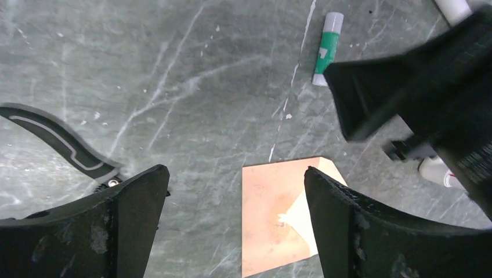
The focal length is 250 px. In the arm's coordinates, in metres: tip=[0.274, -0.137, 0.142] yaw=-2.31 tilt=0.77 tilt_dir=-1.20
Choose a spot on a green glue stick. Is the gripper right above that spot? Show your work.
Green glue stick: pixel (333, 20)
Spot straight below the gripper: (191, 132)
Gap right in the picture ≈ 0.160 m
Gap up in the picture ≈ 0.123 m
Picture right, in the arm's axes = (cos(yaw), sin(yaw)) = (cos(-2.31), sin(-2.31)) = (-0.674, -0.739)
Picture up, in the arm's axes = (-sin(yaw), cos(yaw)) = (0.739, -0.674)
Move = gap right × picture right + gap up × picture up = 0.160 × (-0.674, -0.739) + 0.123 × (0.739, -0.674) = (-0.017, -0.201) m
Goal = tip + move = (0.274, -0.137) + (-0.017, -0.201) = (0.257, -0.338) m
Distance to move = √((-0.017)² + (-0.201)²) = 0.202 m
Lined up (within 0.02 m)? 0.202 ≥ 0.02, so no
